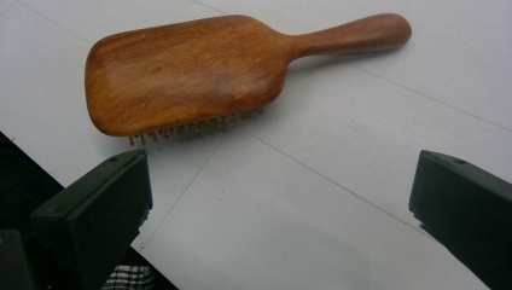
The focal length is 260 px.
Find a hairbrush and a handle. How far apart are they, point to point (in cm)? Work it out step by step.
Hairbrush: pixel (184, 76), depth ≈ 16.4 cm
Handle: pixel (379, 33), depth ≈ 19.6 cm
Offset across the image ≈ 14.5 cm
Depth offset = 19.6 - 16.4 = 3.2 cm
Straight-line distance = sqrt(offset across the image^2 + depth offset^2) = sqrt(14.5^2 + 3.2^2) = 14.8 cm
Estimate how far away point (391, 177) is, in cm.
17.2
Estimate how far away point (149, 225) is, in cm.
17.7
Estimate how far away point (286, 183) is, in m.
0.178
